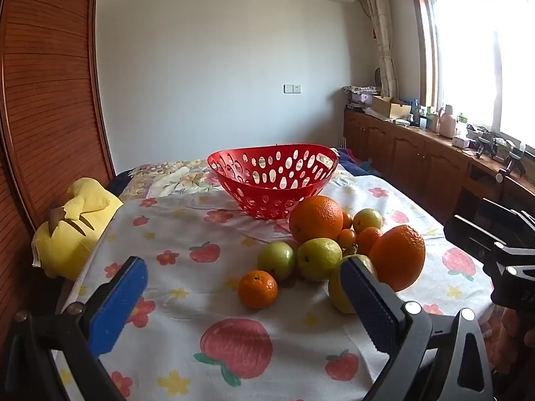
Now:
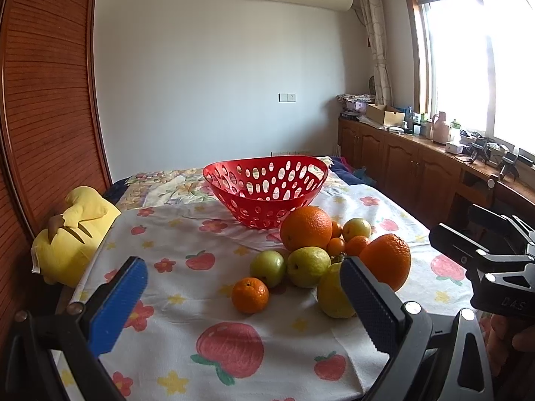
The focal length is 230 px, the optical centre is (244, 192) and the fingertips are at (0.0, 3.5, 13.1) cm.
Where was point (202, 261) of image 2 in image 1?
[206, 253]
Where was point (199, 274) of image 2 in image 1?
[204, 267]
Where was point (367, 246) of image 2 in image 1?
[379, 238]
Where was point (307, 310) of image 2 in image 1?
[317, 305]
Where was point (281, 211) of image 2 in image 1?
[289, 201]
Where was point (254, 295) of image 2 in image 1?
[263, 289]
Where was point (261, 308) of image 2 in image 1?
[269, 303]
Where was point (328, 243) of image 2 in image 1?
[339, 234]
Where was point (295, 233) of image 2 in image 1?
[305, 224]
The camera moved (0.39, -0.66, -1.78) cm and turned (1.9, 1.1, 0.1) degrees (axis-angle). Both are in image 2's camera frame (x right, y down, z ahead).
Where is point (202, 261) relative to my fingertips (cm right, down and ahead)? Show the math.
Match in image 1: (206, 253)
Lens distortion: small
With the camera's turn undone = (206, 253) rotated by (-1.9, -1.1, -0.1) degrees = (201, 262)
Disparity in x = 201 - 202 = -1 px, too small to triangulate
Estimated depth: about 35.5 cm
Right of the camera: about -6.9 cm
Down from the camera: about 11.2 cm
Offset = (right, down, depth) - fingertips = (-6.9, 11.2, 35.5) - (0.0, 3.5, 13.1) = (-6.9, 7.7, 22.4) cm
If I closed now, would that point be between the fingertips? no
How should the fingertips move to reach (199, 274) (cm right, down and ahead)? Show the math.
Match in image 1: (204, 267)
Lens distortion: small
With the camera's turn undone = (204, 267) rotated by (-1.9, -1.1, -0.1) degrees = (199, 276)
Disparity in y = 276 - 274 = 2 px, too small to triangulate
Estimated depth: about 32.7 cm
Right of the camera: about -6.8 cm
Down from the camera: about 12.4 cm
Offset = (right, down, depth) - fingertips = (-6.8, 12.4, 32.7) - (0.0, 3.5, 13.1) = (-6.8, 8.9, 19.6) cm
If I closed now, would that point be between the fingertips? no
